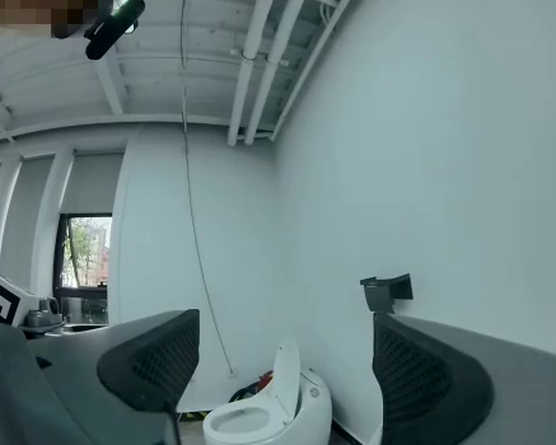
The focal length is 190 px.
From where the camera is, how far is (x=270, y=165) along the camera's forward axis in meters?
1.96

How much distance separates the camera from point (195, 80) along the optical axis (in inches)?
56.28

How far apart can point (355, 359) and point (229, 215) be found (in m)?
1.41

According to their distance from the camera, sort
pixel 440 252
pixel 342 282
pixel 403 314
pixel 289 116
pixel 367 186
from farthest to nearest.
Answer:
pixel 289 116 → pixel 342 282 → pixel 367 186 → pixel 403 314 → pixel 440 252

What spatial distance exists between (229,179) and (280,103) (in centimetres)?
98.5

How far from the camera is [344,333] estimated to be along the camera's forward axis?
3.124ft

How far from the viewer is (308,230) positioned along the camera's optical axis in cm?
134.9

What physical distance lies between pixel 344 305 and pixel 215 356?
1.08m

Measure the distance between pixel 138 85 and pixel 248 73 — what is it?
1.14 m

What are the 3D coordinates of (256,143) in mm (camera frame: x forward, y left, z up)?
(2008, 237, 871)

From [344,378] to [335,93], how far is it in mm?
1684

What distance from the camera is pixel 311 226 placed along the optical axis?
1.32 m

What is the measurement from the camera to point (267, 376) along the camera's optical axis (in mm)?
1172

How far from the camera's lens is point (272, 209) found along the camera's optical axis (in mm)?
1816

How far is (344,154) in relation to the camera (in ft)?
3.19

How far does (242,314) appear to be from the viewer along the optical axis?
144.5 cm

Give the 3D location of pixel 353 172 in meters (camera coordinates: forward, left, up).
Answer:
(0.913, -0.377, 0.252)

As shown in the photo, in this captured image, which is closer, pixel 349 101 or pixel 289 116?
pixel 349 101

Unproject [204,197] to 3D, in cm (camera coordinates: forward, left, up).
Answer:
(165.2, 66.1, 22.2)

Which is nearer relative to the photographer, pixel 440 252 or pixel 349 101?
pixel 440 252

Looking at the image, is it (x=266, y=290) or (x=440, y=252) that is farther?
(x=266, y=290)

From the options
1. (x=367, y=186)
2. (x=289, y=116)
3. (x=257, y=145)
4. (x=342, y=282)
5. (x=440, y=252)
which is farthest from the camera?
(x=257, y=145)

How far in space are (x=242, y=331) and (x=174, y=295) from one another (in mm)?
600
